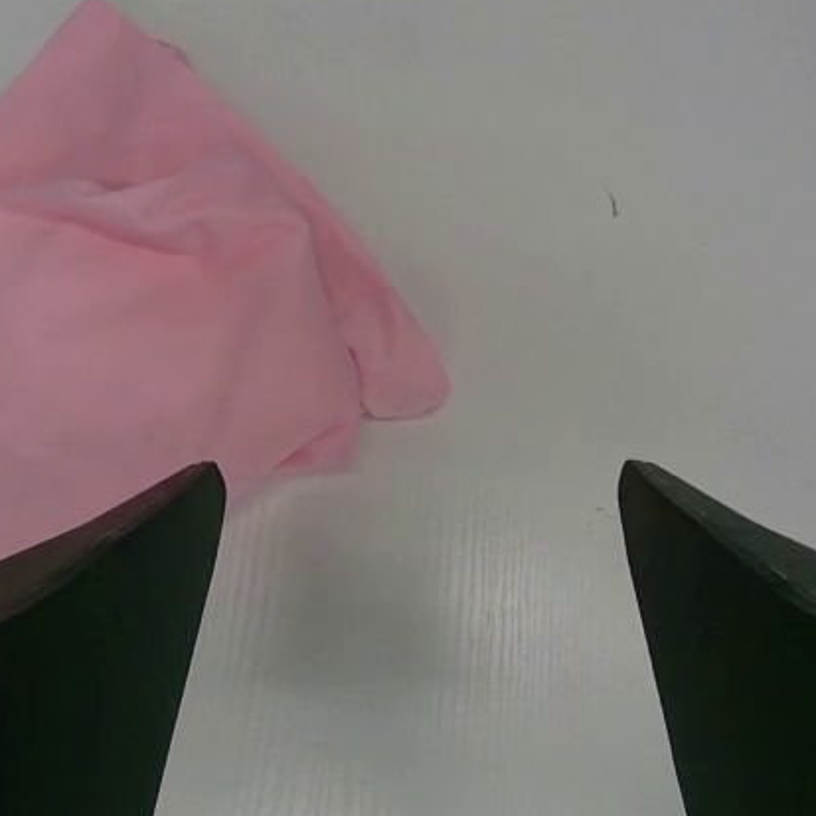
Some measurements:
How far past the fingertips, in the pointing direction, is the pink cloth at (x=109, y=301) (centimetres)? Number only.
12.6

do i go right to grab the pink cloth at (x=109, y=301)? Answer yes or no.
No

